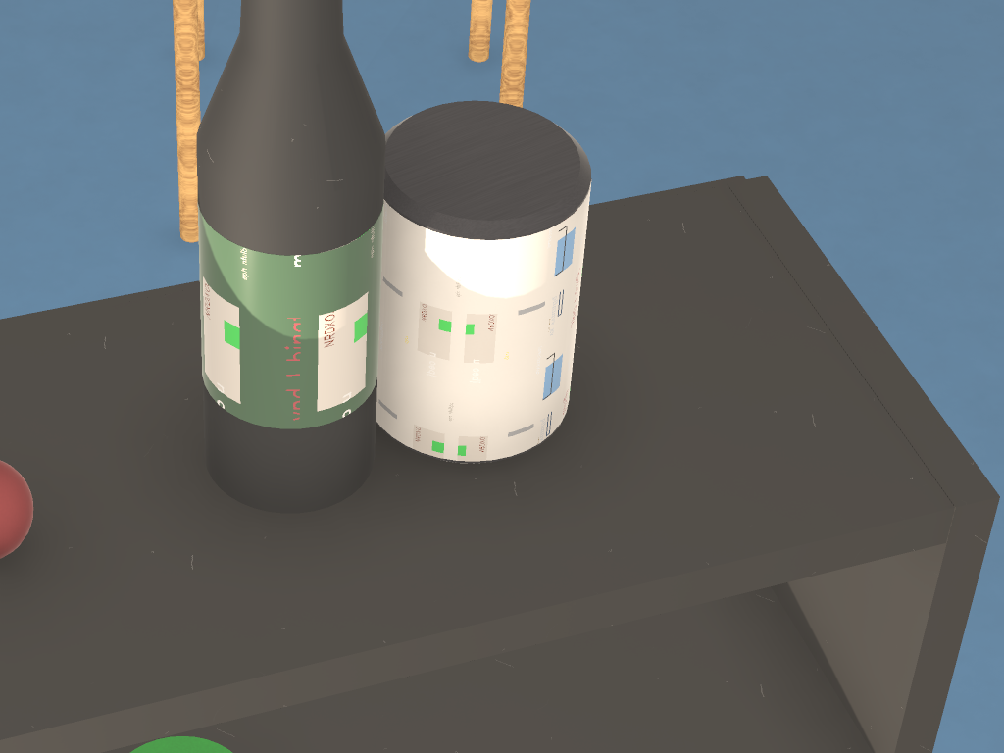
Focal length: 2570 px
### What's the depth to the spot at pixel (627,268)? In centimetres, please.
99

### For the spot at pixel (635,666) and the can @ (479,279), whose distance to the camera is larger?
spot at pixel (635,666)

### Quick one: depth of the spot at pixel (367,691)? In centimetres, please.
102

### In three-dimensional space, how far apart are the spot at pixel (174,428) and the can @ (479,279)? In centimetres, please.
14

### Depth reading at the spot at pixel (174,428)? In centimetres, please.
91

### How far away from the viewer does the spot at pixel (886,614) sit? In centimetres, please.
98

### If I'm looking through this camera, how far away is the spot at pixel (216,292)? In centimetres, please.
83

